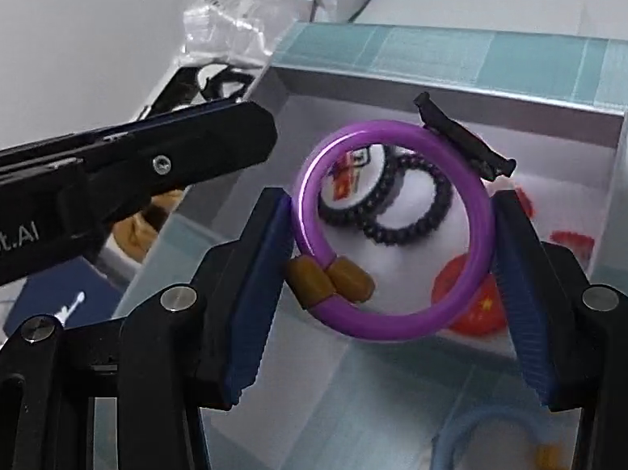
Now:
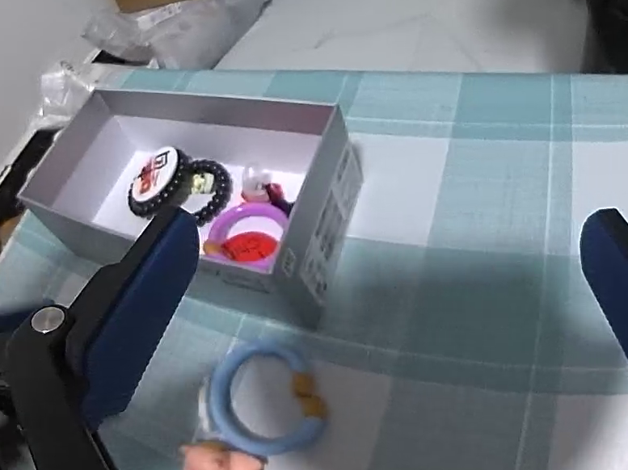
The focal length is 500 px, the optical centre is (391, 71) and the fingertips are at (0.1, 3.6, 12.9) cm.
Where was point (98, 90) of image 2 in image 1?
[272, 59]
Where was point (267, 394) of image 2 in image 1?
[501, 465]
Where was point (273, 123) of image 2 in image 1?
[525, 124]
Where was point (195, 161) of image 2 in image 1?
[404, 154]
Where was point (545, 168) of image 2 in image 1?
out of view
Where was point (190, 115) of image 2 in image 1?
[398, 102]
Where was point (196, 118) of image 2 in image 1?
[407, 106]
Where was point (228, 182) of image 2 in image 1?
[448, 185]
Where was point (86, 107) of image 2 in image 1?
[258, 83]
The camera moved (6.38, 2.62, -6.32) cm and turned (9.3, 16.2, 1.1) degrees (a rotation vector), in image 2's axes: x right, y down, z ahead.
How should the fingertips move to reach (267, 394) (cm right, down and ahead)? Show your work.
In image 1: (501, 465)
Lens distortion: too large to triangulate
Depth by eye: about 19.1 cm
Right of the camera: about -5.7 cm
Down from the camera: about 15.0 cm
From the fingertips = (right, down, depth) - fingertips = (-5.7, 15.0, 19.1) - (0.1, 3.6, 12.9) = (-5.8, 11.4, 6.2) cm
Between the fingers? no
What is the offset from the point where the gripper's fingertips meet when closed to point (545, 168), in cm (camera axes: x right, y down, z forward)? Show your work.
In image 1: out of view, so can't triangulate
Depth by eye: about 26.5 cm
Right of the camera: about 8.5 cm
Down from the camera: about 5.4 cm
From the fingertips = (right, down, depth) - fingertips = (8.5, 5.4, 26.5) - (0.1, 3.6, 12.9) = (8.4, 1.8, 13.6) cm
Between the fingers? no
